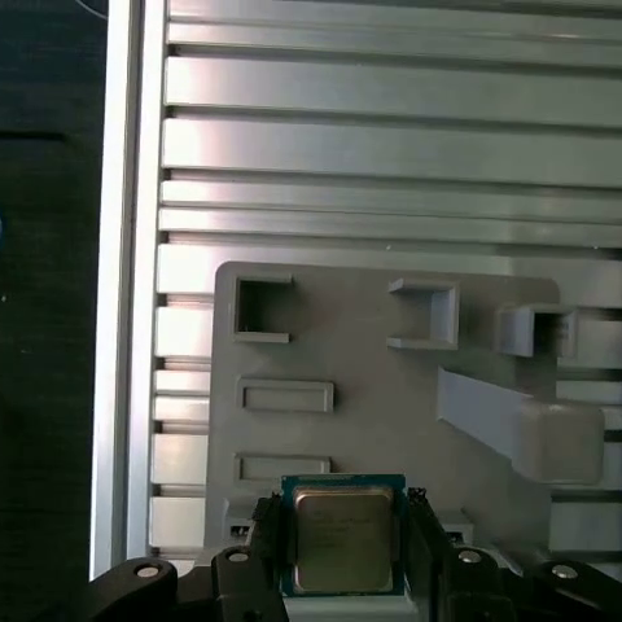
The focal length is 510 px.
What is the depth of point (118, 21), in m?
0.322
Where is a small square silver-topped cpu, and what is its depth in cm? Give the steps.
Location: (344, 524)
Edges: (344, 487), (344, 592)
Size in the image = 592 − 487 = 105 px
Physical size ≈ 3.0 cm
Depth = focal length × physical size / size in the image = 510 × 3.0 / 105 = 14.6 cm
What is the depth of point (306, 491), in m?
0.144
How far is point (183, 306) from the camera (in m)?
0.324
